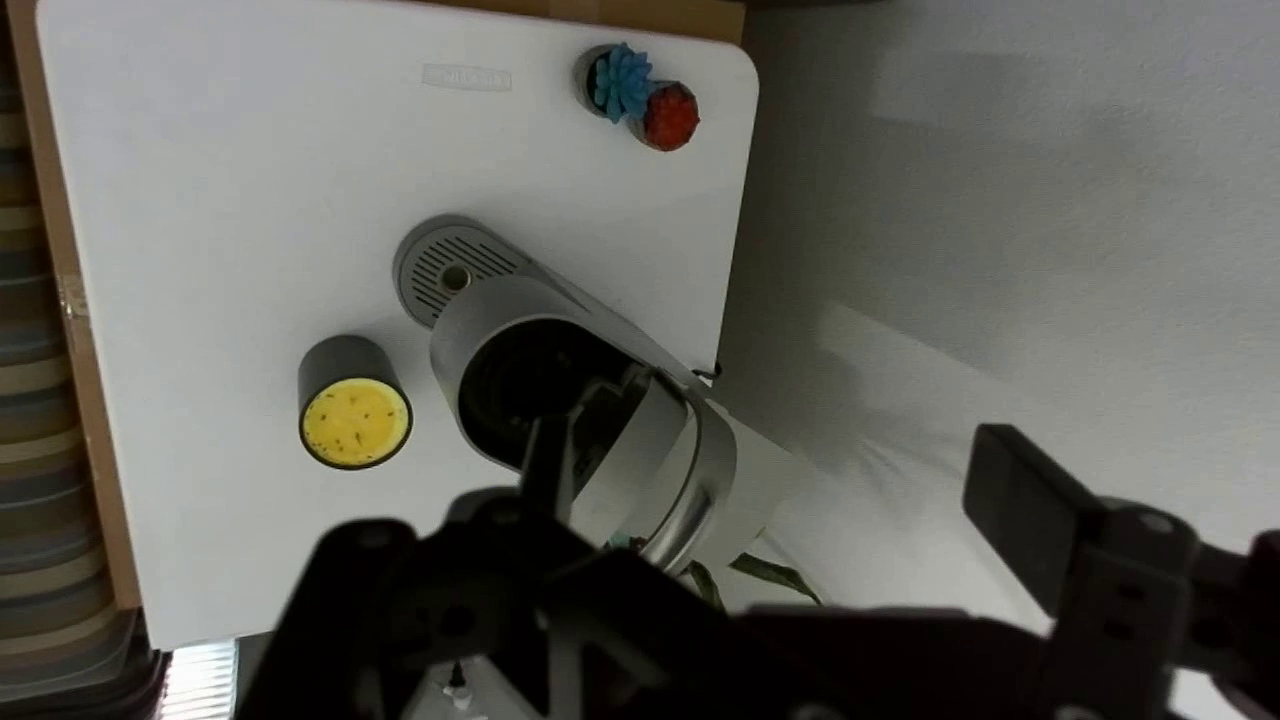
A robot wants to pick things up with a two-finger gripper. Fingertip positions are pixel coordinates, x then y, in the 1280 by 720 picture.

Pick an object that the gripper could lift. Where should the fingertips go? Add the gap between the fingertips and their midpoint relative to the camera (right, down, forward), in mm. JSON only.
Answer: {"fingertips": [[594, 124], [674, 71]], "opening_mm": 90, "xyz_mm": [-4, -241, 664]}

